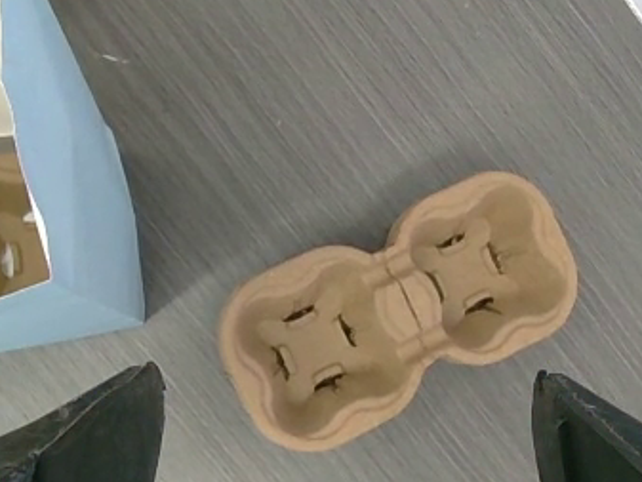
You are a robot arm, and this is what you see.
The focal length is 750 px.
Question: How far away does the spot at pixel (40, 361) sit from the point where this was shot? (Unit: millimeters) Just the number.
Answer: 453

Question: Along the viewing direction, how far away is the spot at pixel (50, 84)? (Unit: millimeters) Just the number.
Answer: 237

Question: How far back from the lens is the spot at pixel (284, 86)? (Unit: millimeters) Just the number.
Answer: 500

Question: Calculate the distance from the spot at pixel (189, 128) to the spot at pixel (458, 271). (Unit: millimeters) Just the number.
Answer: 194

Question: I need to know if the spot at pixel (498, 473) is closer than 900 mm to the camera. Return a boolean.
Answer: true

